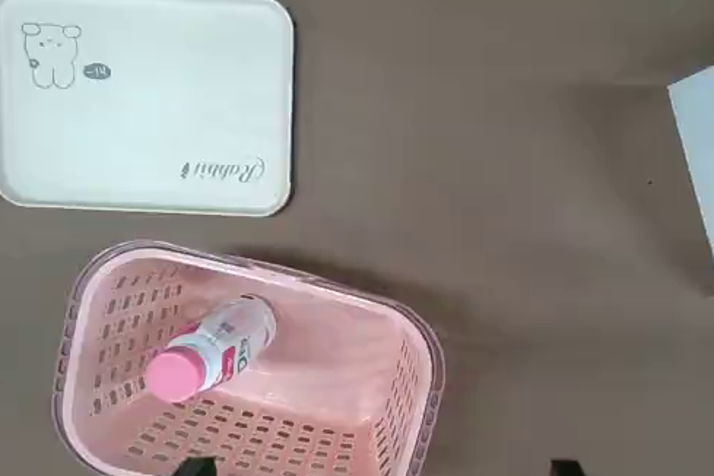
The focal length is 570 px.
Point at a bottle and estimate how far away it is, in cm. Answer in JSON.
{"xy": [212, 351], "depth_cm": 43.8}
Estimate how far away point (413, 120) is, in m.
0.593
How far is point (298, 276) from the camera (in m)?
0.456
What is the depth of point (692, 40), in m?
0.588
